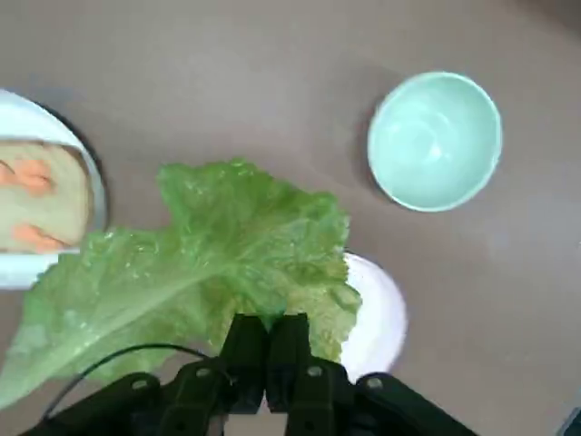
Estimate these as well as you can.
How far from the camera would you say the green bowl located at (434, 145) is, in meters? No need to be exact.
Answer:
0.35m.
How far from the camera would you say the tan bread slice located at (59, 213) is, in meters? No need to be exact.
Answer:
0.32m.
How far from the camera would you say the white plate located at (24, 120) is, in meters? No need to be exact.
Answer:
0.32m.
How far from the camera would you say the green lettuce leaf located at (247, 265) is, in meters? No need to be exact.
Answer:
0.14m.
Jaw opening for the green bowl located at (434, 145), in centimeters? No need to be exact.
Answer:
12cm.
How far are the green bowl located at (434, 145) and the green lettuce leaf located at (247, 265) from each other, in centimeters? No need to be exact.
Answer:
28cm.
